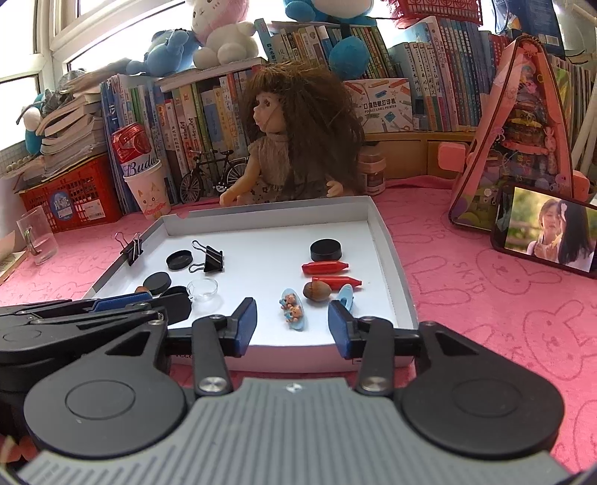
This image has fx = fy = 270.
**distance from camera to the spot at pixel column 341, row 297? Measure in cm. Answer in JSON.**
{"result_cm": 22.3}

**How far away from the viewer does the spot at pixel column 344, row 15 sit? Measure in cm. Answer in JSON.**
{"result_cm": 40.9}

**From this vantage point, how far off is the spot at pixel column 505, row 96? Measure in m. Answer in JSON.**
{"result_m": 0.206}

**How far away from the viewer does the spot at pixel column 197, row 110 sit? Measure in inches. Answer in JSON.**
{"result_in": 18.6}

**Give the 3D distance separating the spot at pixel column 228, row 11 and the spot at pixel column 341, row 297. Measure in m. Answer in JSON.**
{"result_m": 0.570}

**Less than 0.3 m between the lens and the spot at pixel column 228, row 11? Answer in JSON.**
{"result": false}

